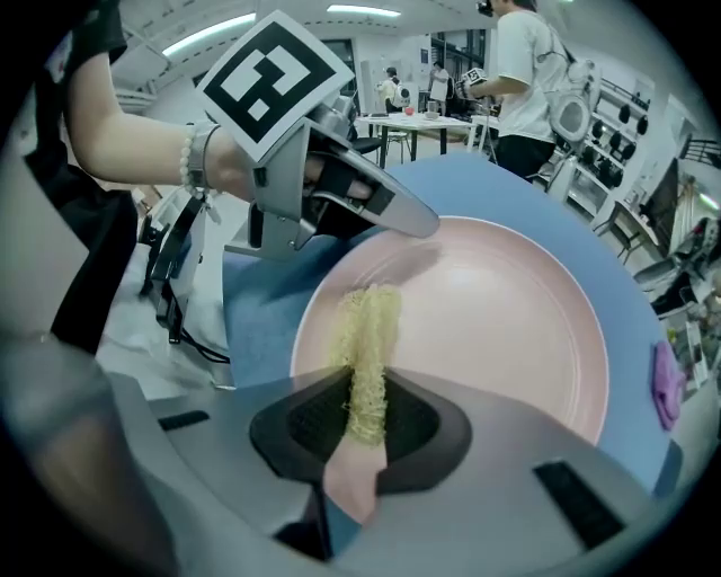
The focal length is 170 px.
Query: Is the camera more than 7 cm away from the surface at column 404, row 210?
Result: Yes
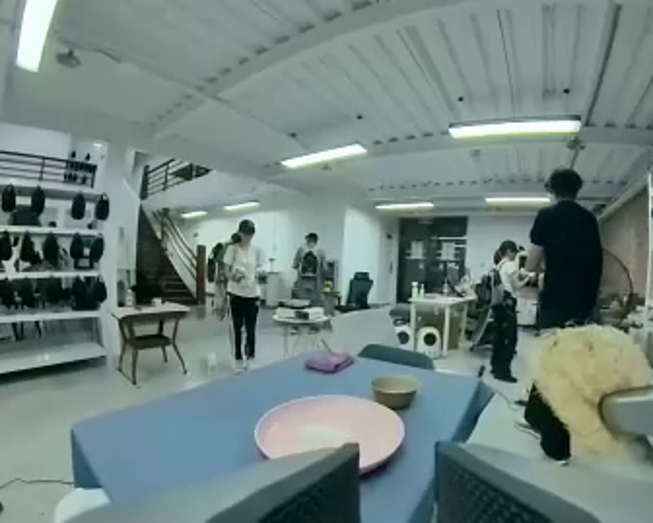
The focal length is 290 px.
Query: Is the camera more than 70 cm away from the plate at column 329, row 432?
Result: No
